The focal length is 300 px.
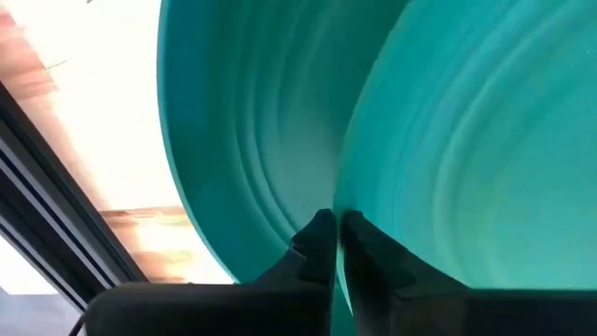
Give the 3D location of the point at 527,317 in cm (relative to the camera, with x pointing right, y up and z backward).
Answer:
(2.6, -1.7, -3.4)

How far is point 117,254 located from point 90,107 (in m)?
0.12

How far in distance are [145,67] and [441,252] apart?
0.17 meters

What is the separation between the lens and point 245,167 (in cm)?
14.6

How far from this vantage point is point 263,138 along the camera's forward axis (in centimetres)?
14.8

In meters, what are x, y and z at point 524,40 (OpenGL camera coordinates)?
(0.075, 0.044, -0.100)

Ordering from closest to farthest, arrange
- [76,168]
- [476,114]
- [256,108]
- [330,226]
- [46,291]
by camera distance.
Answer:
[330,226], [476,114], [256,108], [76,168], [46,291]

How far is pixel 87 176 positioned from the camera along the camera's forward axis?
0.665ft

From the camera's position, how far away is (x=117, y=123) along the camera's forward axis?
0.573ft

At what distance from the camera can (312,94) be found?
0.15m

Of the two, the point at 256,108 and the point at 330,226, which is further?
the point at 256,108

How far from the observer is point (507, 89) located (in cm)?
11.0

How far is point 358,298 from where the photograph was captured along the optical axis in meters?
0.08

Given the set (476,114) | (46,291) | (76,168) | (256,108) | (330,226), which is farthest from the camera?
(46,291)

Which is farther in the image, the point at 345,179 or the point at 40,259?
the point at 40,259

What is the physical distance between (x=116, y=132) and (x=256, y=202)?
3.92 inches

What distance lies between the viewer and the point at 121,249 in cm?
23.7

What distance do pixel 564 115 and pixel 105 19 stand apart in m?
0.20

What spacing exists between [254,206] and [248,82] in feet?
0.20

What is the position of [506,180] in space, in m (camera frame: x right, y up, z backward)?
(0.086, -0.004, -0.126)

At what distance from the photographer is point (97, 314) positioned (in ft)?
0.12

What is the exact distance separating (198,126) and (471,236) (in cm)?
13.0

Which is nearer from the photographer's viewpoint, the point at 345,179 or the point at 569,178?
the point at 345,179
